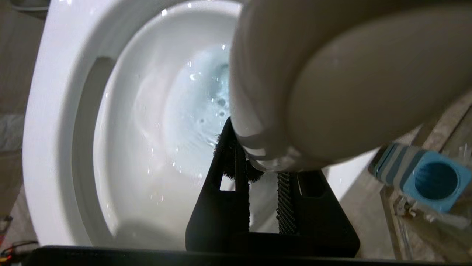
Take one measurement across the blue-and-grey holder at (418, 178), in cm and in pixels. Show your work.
True span ≈ 10.0 cm
Edges: (410, 196), (433, 151)
Apparent span = √((433 − 410)² + (196 − 151)²) = 51 px
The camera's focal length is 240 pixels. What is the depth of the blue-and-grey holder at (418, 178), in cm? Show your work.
Depth = focal length × true span ÷ apparent span = 240 × 10.0 ÷ 51 = 47.1 cm
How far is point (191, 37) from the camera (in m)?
0.333
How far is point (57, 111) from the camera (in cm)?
26.4
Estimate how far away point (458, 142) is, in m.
0.549
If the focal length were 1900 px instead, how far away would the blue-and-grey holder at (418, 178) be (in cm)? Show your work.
Depth = focal length × true span ÷ apparent span = 1900 × 10.0 ÷ 51 = 372.5 cm
